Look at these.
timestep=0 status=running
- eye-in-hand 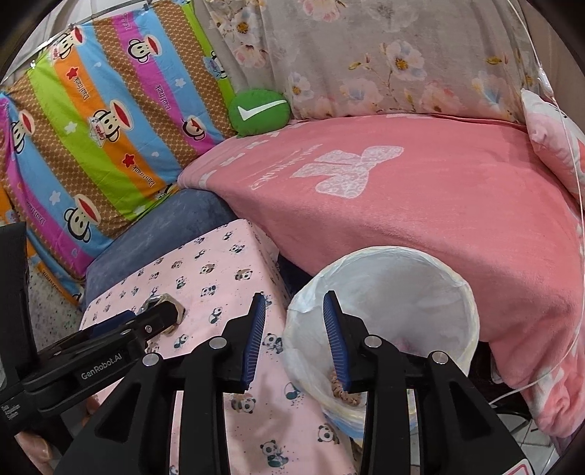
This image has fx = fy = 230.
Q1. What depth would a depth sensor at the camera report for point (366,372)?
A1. 2.8in

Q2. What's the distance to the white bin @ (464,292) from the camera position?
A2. 8.7in

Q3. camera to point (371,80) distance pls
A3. 27.6in

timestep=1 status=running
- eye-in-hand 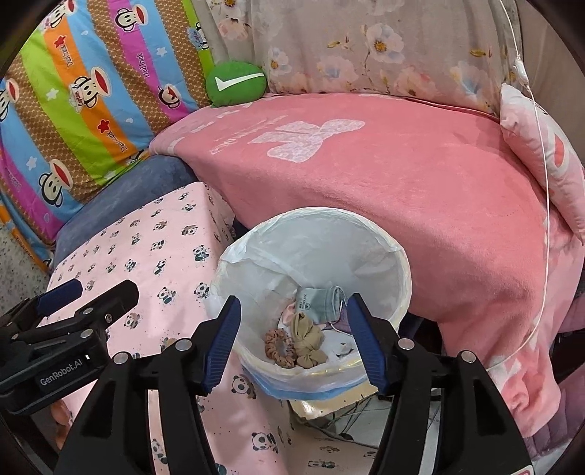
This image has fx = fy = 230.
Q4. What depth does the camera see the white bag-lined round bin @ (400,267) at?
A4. 9.7in

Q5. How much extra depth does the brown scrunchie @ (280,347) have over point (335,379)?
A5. 6.6in

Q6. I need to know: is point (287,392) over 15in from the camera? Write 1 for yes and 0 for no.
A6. 0

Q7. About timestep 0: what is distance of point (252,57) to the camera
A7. 35.2in

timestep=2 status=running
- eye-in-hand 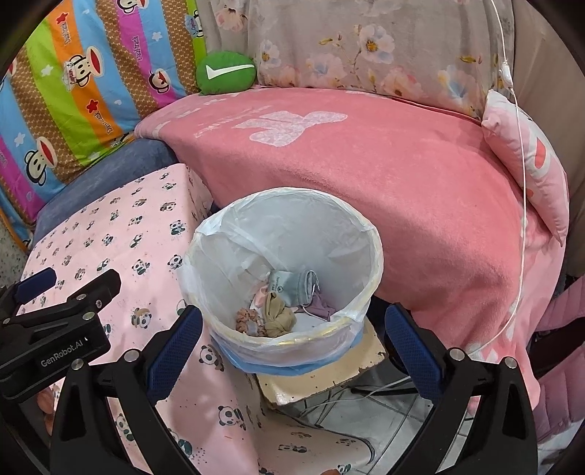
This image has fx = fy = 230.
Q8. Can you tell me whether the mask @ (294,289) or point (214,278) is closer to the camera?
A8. point (214,278)

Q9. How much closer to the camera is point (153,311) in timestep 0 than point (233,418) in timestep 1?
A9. 1.2in

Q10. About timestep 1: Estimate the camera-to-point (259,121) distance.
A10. 26.5in

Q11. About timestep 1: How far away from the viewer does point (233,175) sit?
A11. 20.3in

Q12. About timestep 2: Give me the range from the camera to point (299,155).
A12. 14.9in

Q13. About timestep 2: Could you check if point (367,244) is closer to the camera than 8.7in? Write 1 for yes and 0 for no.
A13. 0

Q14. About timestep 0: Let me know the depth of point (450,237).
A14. 10.6in

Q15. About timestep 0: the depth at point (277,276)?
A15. 19.8in

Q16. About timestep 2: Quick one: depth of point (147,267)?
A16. 11.0in

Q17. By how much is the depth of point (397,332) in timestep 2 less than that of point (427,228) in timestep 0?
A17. 7.9in

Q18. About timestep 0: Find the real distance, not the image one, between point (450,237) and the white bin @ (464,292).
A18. 3.4in

